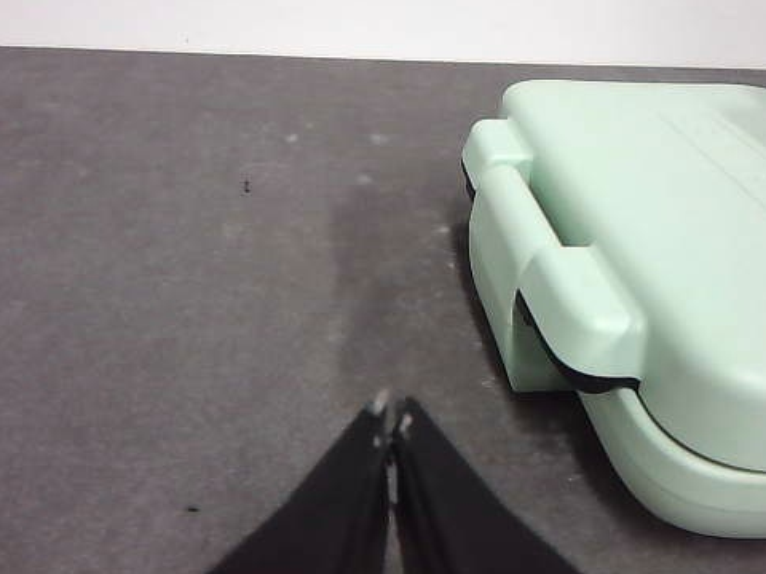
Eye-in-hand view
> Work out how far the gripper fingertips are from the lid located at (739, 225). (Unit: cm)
The lid located at (739, 225) is 19.3 centimeters away.
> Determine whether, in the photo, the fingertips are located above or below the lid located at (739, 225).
The fingertips appear below the lid located at (739, 225) in the photo.
